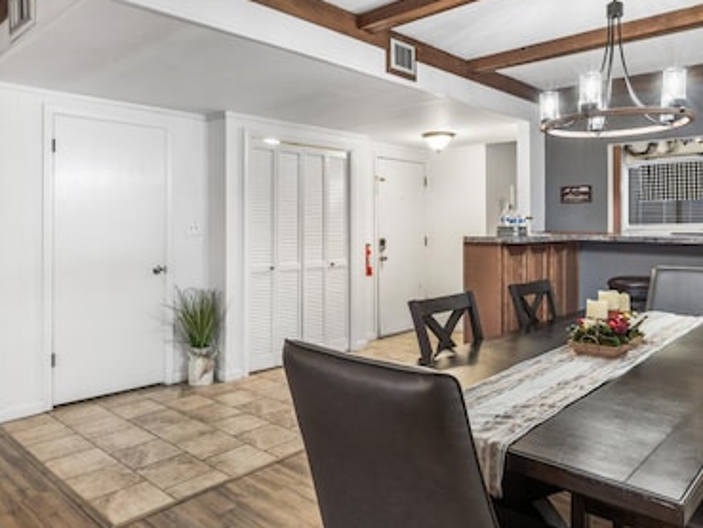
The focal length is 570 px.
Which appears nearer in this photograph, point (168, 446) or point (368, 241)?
point (168, 446)

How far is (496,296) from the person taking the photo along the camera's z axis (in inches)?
157

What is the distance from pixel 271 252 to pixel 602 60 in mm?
2892

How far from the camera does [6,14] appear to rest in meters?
2.87

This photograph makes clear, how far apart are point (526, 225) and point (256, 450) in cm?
269

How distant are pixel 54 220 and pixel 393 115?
2.56m

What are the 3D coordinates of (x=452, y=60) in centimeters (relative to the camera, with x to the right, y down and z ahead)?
(71, -143, 393)

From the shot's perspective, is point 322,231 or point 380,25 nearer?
point 380,25

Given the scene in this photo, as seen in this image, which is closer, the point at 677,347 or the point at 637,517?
the point at 637,517

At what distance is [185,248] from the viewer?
4.52 meters

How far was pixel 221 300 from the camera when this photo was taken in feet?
14.7

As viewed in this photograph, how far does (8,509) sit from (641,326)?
2.93 meters

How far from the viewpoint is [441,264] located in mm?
6653

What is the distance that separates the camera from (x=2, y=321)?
3625 mm

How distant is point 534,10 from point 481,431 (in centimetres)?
259

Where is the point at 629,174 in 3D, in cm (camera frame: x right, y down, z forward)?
(263, -85, 534)

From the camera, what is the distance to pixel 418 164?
6376 mm

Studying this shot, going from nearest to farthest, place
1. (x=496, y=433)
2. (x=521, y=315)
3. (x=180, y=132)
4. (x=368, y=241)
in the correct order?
1. (x=496, y=433)
2. (x=521, y=315)
3. (x=180, y=132)
4. (x=368, y=241)

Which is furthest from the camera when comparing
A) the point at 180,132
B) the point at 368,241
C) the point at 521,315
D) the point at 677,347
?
the point at 368,241

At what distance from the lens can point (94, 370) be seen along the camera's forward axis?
161 inches

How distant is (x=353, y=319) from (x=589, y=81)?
3.39m

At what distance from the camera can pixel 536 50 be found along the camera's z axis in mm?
3701

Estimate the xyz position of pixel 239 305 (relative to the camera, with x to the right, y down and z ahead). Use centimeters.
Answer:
(-89, 32, 456)
